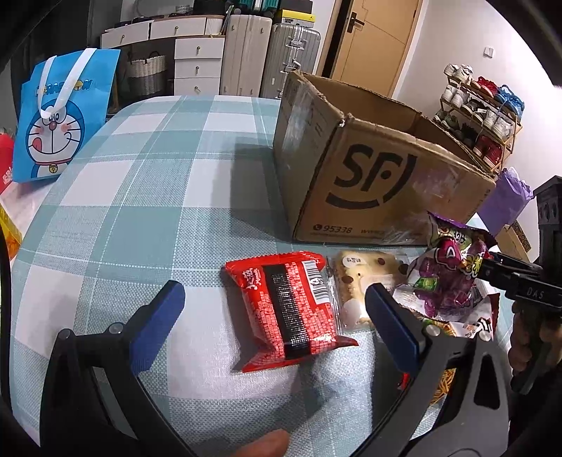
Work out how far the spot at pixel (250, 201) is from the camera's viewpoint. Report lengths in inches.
9.3 in
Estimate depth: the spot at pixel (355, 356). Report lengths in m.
0.138 m
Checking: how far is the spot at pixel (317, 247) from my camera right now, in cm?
20.5 cm
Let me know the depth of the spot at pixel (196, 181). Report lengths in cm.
24.2 cm
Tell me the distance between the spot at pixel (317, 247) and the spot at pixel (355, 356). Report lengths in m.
0.109 m
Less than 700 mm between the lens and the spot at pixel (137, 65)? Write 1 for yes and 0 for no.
0
